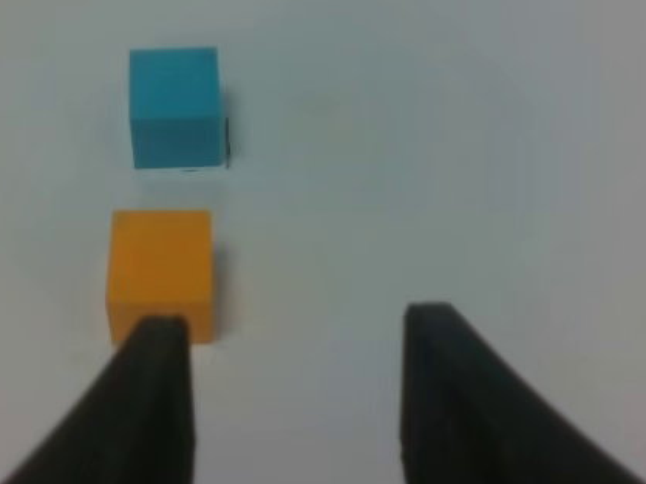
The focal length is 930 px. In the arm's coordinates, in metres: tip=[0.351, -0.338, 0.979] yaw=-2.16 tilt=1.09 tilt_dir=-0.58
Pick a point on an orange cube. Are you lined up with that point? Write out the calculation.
Orange cube: at (163, 271)
Going straight down, the gripper lands: below the picture
Gap right in the picture ≈ -0.042 m
Gap up in the picture ≈ 0.132 m
Picture right, in the arm's axes = (cos(yaw), sin(yaw)) = (cos(-2.16), sin(-2.16)) = (-0.556, -0.831)
Picture up, in the arm's axes = (-sin(yaw), cos(yaw)) = (0.831, -0.556)
Move = gap right × picture right + gap up × picture up = -0.042 × (-0.556, -0.831) + 0.132 × (0.831, -0.556) = (0.133, -0.038) m
New position = tip + move = (0.351, -0.338) + (0.133, -0.038) = (0.484, -0.376) m
Length of the move = √(0.133² + (-0.038)²) = 0.138 m
Lined up (within 0.02 m)? 0.138 ≥ 0.02, so no
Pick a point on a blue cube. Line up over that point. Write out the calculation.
Blue cube: at (173, 107)
Going straight down, the gripper lands: below the picture
Gap right in the picture ≈ -0.041 m
Gap up in the picture ≈ 0.211 m
Picture right, in the arm's axes = (cos(yaw), sin(yaw)) = (cos(-2.16), sin(-2.16)) = (-0.556, -0.831)
Picture up, in the arm's axes = (-sin(yaw), cos(yaw)) = (0.831, -0.556)
Move = gap right × picture right + gap up × picture up = -0.041 × (-0.556, -0.831) + 0.211 × (0.831, -0.556) = (0.198, -0.083) m
New position = tip + move = (0.351, -0.338) + (0.198, -0.083) = (0.549, -0.421) m
Length of the move = √(0.198² + (-0.083)²) = 0.215 m
Already lined up (within 0.02 m)? 0.215 ≥ 0.02, so no
